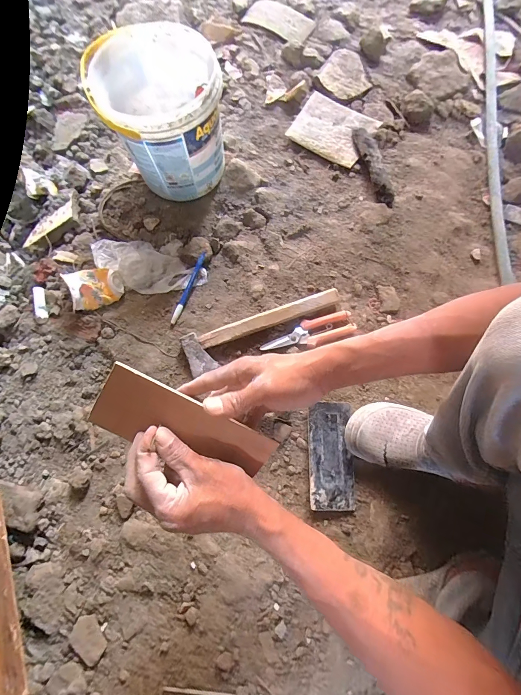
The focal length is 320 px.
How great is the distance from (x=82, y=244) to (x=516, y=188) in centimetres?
91.1

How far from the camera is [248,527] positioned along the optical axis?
0.281 m

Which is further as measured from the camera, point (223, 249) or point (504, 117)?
point (504, 117)

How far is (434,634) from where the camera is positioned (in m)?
0.252

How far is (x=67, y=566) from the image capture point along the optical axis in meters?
0.518

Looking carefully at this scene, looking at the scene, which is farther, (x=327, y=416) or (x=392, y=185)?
(x=392, y=185)

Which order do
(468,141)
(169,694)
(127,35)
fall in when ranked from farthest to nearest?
(468,141) → (127,35) → (169,694)

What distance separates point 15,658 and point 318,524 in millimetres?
473

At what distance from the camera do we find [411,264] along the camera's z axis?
2.080ft

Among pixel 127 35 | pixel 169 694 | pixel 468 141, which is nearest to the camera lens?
pixel 169 694

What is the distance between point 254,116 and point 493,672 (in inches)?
37.03

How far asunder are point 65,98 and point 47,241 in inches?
15.50

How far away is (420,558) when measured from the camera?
1.703ft

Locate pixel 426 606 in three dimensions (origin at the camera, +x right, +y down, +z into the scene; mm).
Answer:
(142, 220, 274)

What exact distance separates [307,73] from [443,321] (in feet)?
2.466

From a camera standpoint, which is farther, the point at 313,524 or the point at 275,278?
the point at 275,278

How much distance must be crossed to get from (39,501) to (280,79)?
3.327 feet

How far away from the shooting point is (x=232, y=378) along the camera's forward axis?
325 mm

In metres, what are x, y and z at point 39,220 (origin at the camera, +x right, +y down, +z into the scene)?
(-0.461, -0.265, 0.671)

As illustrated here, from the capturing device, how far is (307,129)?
2.312ft

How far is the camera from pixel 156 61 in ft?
1.946

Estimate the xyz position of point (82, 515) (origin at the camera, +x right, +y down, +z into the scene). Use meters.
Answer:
(-0.297, 0.281, 0.537)

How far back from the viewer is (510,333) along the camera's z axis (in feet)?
0.655
